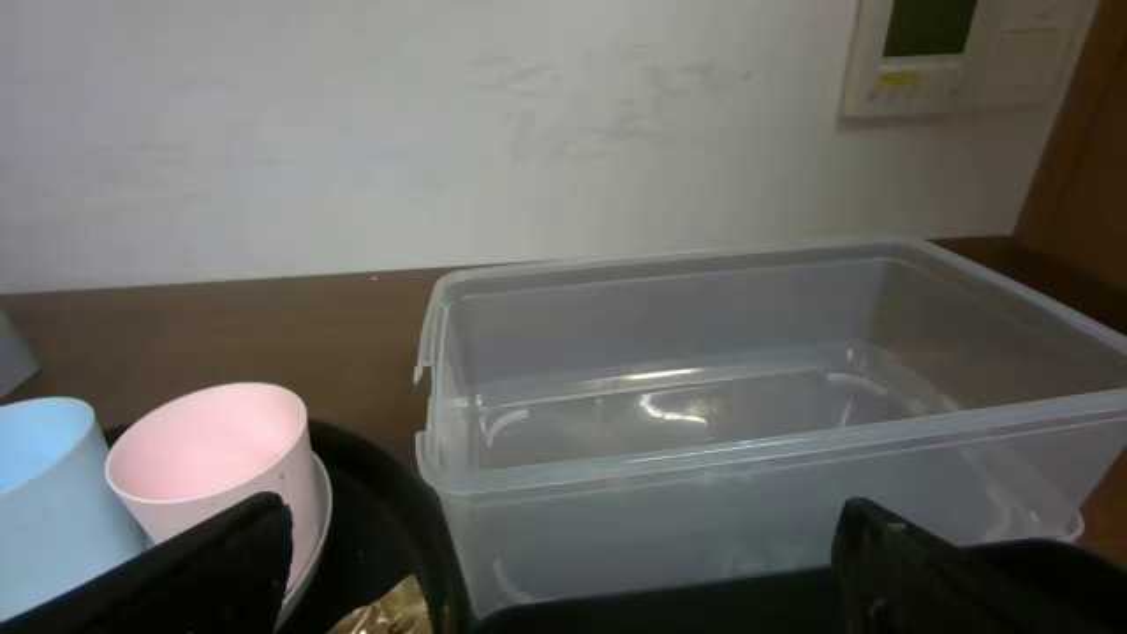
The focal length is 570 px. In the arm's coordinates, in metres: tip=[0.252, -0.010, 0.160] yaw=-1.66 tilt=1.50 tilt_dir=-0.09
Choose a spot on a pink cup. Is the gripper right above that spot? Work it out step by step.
Pink cup: pixel (217, 448)
Spot straight below the gripper: below the image
Offset right in the image ≈ -0.166 m
Offset up in the image ≈ 0.137 m
Image right, in the arm's axes = (cos(yaw), sin(yaw)) = (cos(-1.66), sin(-1.66)) = (-0.089, -0.996)
Image up, in the arm's axes = (-sin(yaw), cos(yaw)) = (0.996, -0.089)
Move = offset right * image right + offset up * image up = -0.166 * (-0.089, -0.996) + 0.137 * (0.996, -0.089) = (0.151, 0.153) m
Target = tip + move = (0.252, -0.010) + (0.151, 0.153) = (0.403, 0.143) m
Distance to move = sqrt(0.151^2 + 0.153^2) = 0.215 m
Lined up (within 0.02 m)? 0.215 >= 0.02, so no
